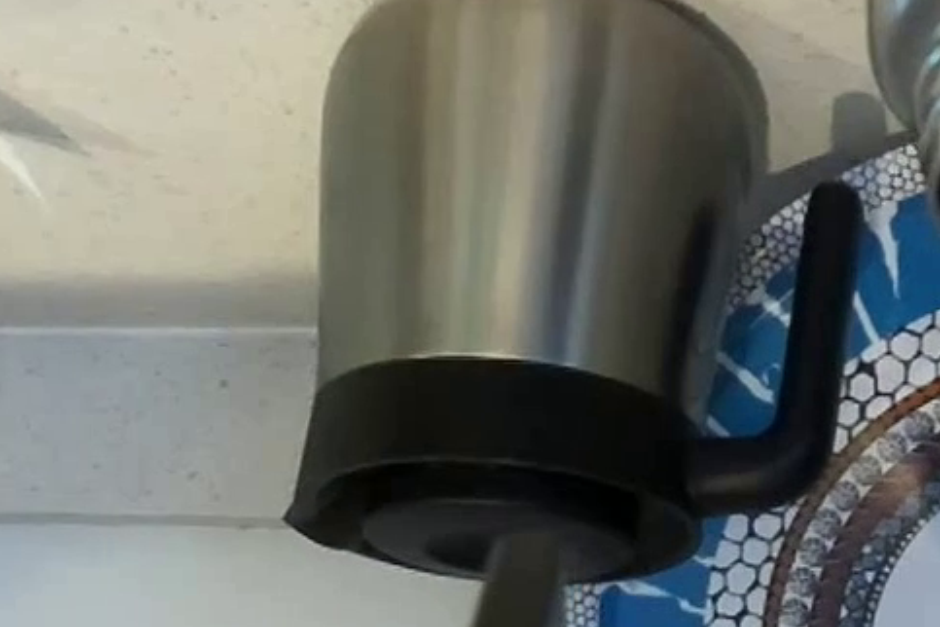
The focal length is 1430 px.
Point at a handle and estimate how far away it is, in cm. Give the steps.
Location: (750, 470)
Opposite edges: (730, 513), (857, 246)
Size in pixels = √((857 - 730)² + (513 - 246)²) = 296 px
True size ≈ 10.2 cm
Depth = focal length · true size / size in pixels = 1430 · 10.2 / 296 = 49.3 cm
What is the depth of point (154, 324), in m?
0.749
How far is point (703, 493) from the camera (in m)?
0.451
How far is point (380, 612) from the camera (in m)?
0.692
